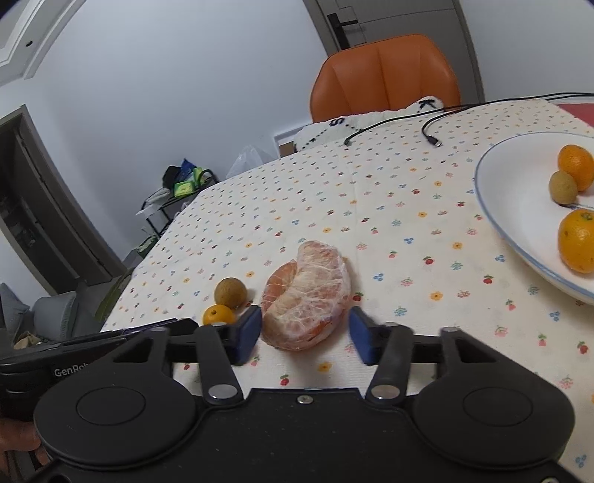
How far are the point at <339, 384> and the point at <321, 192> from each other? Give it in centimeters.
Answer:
23.1 cm
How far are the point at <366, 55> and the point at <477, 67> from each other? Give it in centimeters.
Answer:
104.8 cm
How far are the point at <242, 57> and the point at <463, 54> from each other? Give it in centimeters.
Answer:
132.4 cm
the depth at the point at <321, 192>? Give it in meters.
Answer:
0.324 m
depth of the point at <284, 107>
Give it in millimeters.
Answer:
1535 mm
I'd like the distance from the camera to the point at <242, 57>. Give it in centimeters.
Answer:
134.6 cm
